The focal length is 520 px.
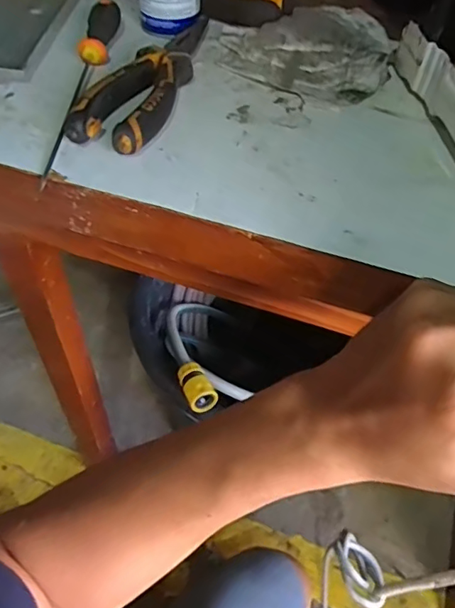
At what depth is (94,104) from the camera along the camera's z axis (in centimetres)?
32.7

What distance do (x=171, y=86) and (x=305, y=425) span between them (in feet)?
0.790

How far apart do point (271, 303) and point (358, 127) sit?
0.142 metres

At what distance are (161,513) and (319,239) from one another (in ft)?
0.586

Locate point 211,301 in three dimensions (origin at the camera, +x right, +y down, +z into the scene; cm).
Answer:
(-2.9, -0.6, 98.4)

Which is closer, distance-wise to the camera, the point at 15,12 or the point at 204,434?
the point at 204,434

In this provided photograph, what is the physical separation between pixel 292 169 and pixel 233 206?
0.174 feet

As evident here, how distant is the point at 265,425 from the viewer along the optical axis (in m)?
0.281

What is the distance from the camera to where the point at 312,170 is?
325mm

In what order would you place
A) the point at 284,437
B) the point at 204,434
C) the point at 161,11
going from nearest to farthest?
the point at 284,437
the point at 204,434
the point at 161,11

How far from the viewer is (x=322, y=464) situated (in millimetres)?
263

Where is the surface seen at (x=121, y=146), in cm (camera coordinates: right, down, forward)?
(-6.4, -9.6, 31.2)

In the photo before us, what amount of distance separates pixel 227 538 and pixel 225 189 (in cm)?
74.3

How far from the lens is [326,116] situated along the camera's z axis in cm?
36.8

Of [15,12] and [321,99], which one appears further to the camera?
[15,12]

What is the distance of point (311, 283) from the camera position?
30.3 centimetres

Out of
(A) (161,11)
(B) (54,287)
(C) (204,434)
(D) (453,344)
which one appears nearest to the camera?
(D) (453,344)

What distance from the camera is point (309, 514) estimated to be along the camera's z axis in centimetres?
91.9

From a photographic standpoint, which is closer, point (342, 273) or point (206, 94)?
point (342, 273)

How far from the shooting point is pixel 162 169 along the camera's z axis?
319 mm

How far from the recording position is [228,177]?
0.316m

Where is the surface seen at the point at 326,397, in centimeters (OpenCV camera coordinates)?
(4.8, 4.5, 25.7)

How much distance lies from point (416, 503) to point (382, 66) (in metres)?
0.789
